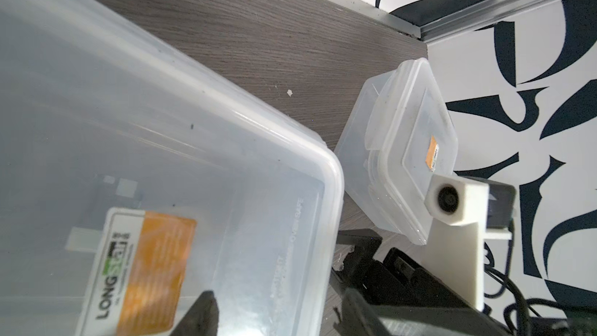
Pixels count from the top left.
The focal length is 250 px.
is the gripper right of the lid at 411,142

no

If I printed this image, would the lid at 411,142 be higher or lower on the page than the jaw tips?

In the image, the lid at 411,142 appears higher than the jaw tips.

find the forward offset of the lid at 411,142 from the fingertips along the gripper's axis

Roughly 202 mm ahead of the tips.

